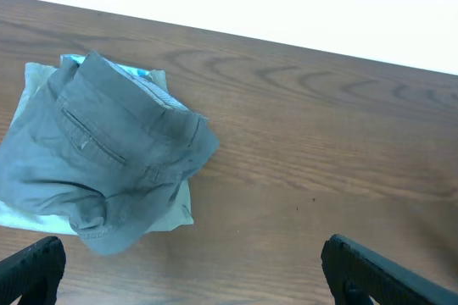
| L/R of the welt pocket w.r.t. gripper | left |
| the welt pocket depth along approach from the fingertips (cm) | 28.4 |
